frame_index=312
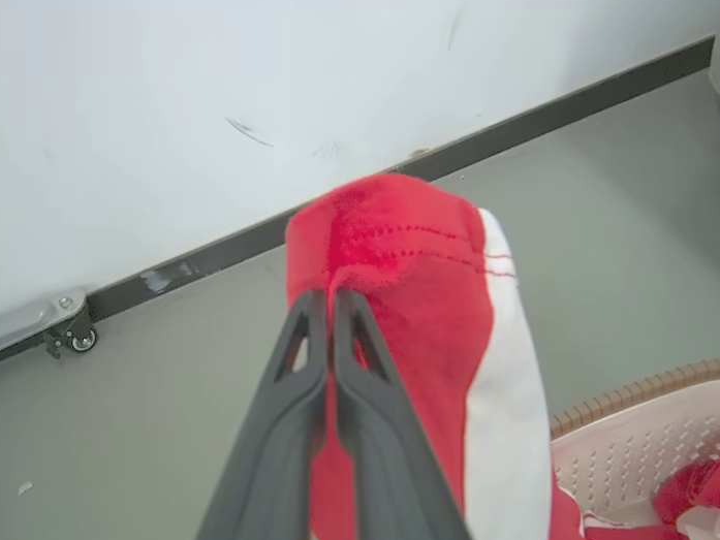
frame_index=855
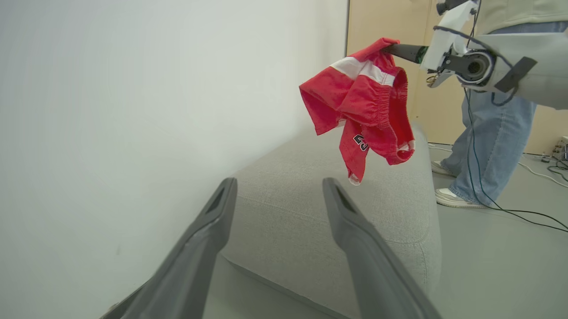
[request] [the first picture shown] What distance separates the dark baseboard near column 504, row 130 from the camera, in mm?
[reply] 722 millimetres.
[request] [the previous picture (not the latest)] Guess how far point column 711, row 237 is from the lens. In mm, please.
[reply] 559 millimetres.
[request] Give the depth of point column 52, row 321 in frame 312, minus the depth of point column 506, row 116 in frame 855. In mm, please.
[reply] -193 millimetres.
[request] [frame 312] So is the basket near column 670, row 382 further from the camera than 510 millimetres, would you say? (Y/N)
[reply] N.
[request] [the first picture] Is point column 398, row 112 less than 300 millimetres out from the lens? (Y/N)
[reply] N.
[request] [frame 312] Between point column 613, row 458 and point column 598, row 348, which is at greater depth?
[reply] Point column 598, row 348.
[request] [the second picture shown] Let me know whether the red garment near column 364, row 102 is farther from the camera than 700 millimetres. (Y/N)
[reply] N.
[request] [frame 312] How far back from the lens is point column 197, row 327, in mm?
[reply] 661 millimetres.
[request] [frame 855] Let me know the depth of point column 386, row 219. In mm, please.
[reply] 449 millimetres.
